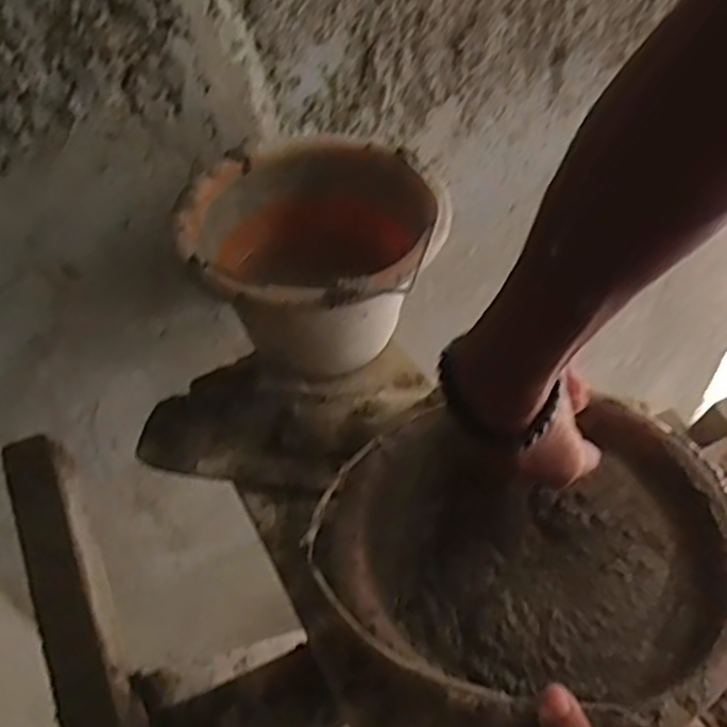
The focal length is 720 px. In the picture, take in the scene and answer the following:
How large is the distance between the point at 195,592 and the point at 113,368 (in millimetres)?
991

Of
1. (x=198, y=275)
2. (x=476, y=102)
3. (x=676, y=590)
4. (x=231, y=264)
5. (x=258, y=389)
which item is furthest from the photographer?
(x=476, y=102)

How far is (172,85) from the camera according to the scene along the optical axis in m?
0.697

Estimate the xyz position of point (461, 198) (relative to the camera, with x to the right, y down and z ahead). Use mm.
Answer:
(139, -234, 1018)

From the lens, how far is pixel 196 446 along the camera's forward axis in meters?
0.690

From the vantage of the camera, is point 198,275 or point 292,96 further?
point 292,96

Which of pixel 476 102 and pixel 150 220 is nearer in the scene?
pixel 150 220

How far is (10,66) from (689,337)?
1677 millimetres

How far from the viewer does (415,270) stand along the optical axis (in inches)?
24.60

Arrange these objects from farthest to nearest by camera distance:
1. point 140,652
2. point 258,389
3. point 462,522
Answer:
point 140,652 → point 258,389 → point 462,522

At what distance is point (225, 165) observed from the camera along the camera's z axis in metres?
0.742

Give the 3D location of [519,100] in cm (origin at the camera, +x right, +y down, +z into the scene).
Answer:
(20.5, -34.6, 94.5)

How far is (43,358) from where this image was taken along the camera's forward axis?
855 mm

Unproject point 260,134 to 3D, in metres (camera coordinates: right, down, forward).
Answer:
(-0.112, -0.250, 0.783)

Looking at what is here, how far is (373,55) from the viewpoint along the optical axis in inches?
31.66

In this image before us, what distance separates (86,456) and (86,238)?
0.359 meters

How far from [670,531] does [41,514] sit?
0.555 metres

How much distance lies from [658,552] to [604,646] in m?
0.076

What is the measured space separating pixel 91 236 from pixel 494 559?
1.765 feet

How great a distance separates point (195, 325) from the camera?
36.05 inches

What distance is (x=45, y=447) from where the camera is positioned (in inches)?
28.92

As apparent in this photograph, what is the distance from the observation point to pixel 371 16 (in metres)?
0.770
